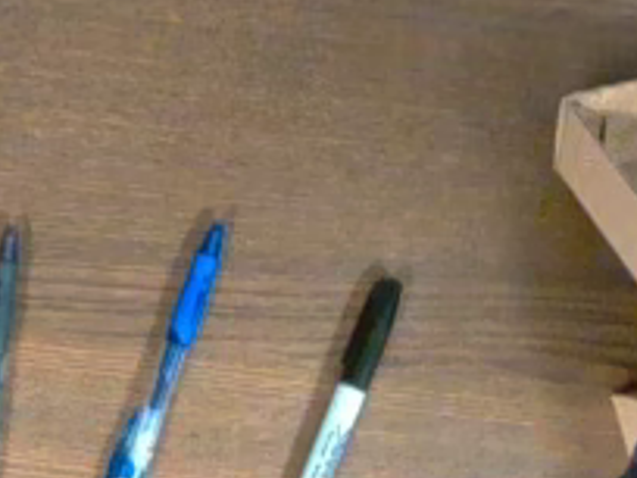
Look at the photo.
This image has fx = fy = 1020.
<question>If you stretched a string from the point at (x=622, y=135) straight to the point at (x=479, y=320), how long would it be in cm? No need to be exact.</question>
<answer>10 cm</answer>
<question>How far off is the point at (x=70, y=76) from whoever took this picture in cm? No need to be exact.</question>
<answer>45 cm</answer>
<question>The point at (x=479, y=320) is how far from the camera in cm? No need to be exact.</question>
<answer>48 cm</answer>
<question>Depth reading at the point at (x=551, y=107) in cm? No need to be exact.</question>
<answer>49 cm</answer>
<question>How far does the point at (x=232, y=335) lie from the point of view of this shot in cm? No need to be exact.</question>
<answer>46 cm</answer>
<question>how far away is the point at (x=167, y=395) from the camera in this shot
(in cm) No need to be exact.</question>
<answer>45 cm</answer>
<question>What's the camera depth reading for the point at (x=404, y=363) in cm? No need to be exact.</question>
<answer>47 cm</answer>
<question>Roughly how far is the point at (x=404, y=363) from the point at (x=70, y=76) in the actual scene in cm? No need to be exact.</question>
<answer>20 cm</answer>
